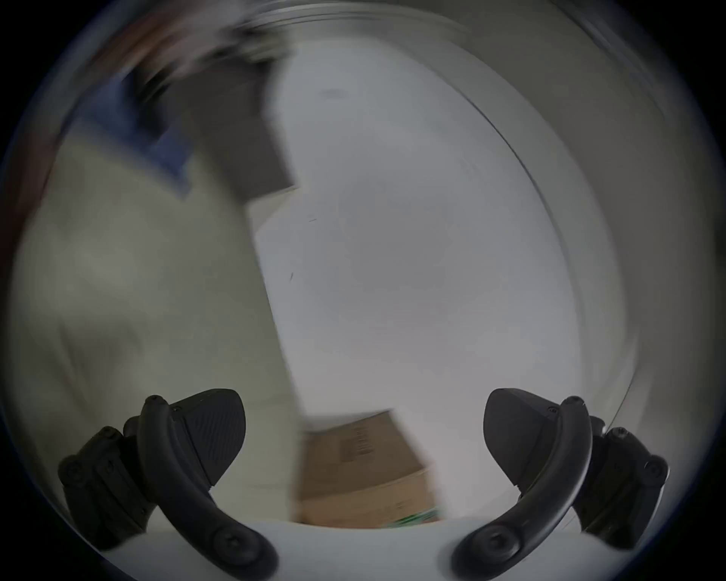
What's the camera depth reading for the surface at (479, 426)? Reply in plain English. Approximately 1.23 m.
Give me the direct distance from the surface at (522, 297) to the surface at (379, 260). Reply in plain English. roughly 1.21 m
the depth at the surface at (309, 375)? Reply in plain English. 1.12 m, roughly.
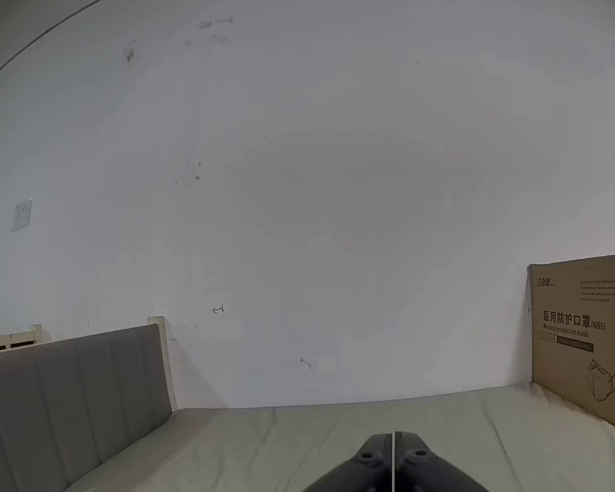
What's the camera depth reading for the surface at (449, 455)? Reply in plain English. Approximately 0.59 m.
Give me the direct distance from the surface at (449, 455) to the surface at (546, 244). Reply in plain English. roughly 0.98 m
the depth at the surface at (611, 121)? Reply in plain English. 1.11 m, roughly.
